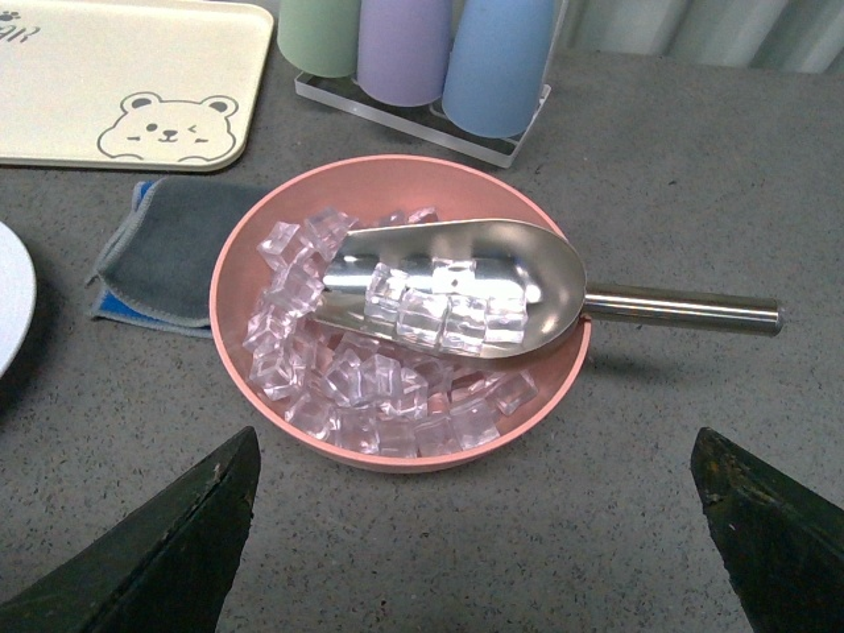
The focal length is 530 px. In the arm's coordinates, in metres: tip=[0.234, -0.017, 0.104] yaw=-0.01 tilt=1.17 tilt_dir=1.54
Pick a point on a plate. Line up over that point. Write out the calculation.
Plate: at (16, 264)
Where the gripper would land: (410, 614)
Gap right in the image ≈ -0.261 m
Gap up in the image ≈ 0.186 m
Image right, in the arm's axes = (cos(yaw), sin(yaw)) = (cos(-0.01), sin(-0.01)) = (1.000, -0.010)
Image up, in the arm's axes = (-sin(yaw), cos(yaw)) = (0.010, 1.000)
Move = gap right × image right + gap up × image up = -0.261 × (1.000, -0.010) + 0.186 × (0.010, 1.000) = (-0.259, 0.189) m
New position = tip + move = (0.234, -0.017) + (-0.259, 0.189) = (-0.025, 0.172) m
Distance to move = √((-0.259)² + 0.189²) = 0.321 m
Lined up before the move (within 0.02 m)? 0.321 ≥ 0.02, so no
